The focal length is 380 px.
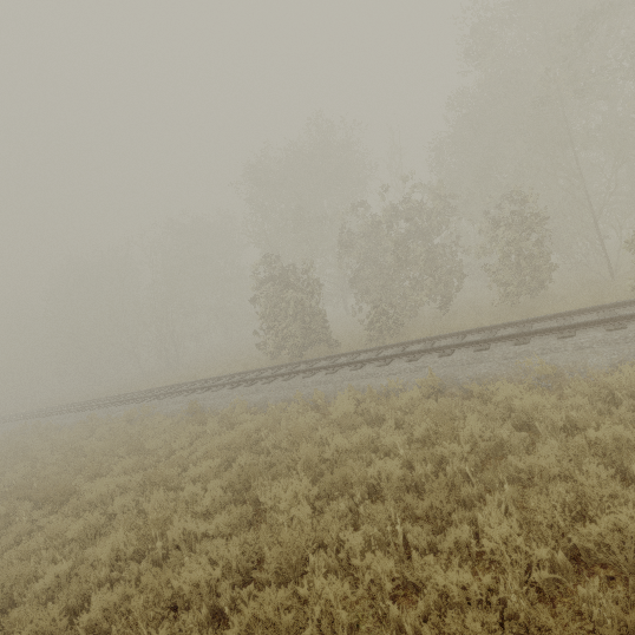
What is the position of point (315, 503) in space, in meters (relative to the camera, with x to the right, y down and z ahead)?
(-0.02, 2.90, 6.09)

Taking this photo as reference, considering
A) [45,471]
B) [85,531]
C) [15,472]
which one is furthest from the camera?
[15,472]

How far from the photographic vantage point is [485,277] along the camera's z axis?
84.7 feet

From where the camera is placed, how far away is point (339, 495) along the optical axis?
6436 mm

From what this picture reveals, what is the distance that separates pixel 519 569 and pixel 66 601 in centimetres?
596

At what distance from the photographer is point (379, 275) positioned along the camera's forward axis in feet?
66.9

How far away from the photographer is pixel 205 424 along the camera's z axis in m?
13.0

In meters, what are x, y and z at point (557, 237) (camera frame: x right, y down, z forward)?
(13.02, -4.35, 19.99)

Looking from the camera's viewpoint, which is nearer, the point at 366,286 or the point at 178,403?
the point at 178,403

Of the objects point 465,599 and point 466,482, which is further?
point 466,482

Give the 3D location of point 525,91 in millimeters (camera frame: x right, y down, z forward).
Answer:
(10771, -11698, 18735)

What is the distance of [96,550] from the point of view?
6.15 meters

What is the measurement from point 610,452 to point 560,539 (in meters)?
1.60

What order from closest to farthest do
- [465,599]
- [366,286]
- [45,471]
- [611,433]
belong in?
[465,599], [611,433], [45,471], [366,286]

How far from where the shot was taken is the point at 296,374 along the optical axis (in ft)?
46.5

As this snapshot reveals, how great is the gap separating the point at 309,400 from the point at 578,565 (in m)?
7.80

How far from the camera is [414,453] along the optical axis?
673 centimetres

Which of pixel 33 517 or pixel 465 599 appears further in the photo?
pixel 33 517

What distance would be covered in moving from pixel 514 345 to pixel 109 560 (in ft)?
31.3

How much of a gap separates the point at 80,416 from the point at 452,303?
22.4 metres

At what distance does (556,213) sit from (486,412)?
17.1 m

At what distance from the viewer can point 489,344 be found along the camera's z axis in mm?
10338
